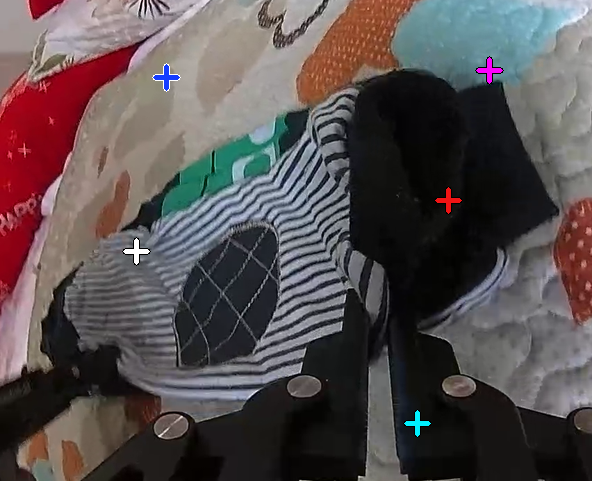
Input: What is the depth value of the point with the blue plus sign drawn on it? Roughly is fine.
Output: 48 centimetres
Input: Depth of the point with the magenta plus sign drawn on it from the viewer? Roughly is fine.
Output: 17 centimetres
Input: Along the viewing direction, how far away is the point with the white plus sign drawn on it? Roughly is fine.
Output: 32 centimetres
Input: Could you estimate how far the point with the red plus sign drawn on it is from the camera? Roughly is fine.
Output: 12 centimetres
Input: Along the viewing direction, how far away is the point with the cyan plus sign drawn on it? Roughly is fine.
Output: 7 centimetres
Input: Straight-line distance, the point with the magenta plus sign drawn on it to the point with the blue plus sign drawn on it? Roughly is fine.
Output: 41 centimetres
